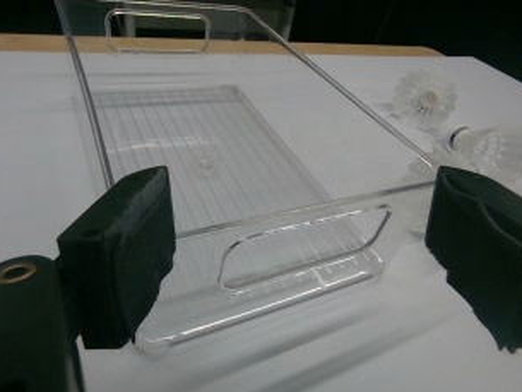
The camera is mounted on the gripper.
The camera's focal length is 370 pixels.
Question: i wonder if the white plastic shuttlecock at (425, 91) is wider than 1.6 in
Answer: Yes.

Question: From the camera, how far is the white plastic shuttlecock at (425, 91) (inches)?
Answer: 15.8 in.

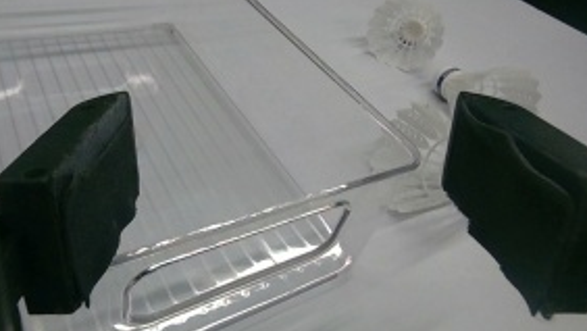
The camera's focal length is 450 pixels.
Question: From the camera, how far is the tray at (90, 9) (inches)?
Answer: 14.8 in.

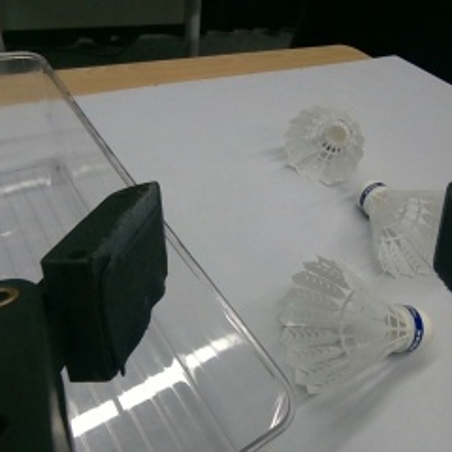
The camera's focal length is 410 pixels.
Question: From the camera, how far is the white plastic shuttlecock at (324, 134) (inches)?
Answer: 13.3 in.

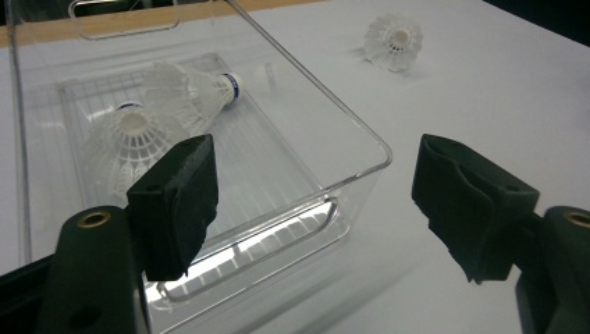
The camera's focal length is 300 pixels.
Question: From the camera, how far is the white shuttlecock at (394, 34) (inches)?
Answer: 13.6 in.

